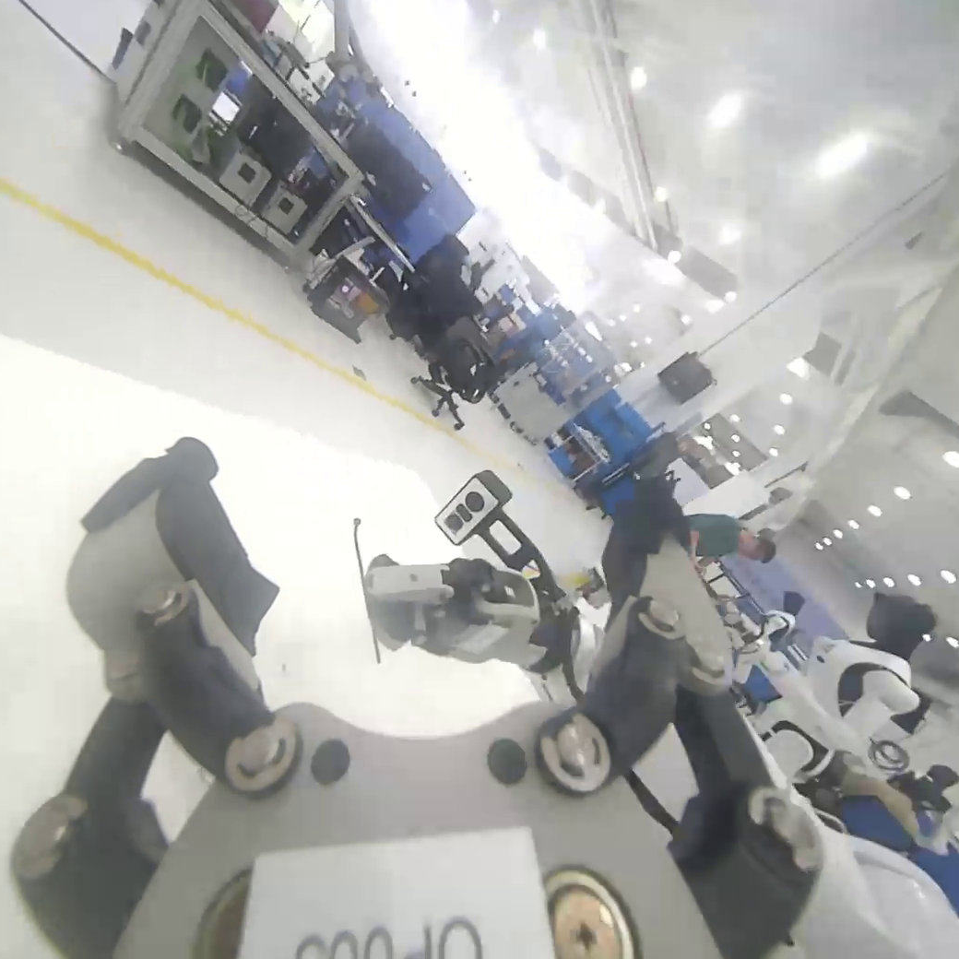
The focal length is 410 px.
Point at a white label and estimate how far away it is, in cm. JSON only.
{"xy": [449, 896], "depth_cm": 4.6}
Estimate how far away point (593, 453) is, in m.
5.80
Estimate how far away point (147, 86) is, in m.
2.29
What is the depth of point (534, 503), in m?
4.27
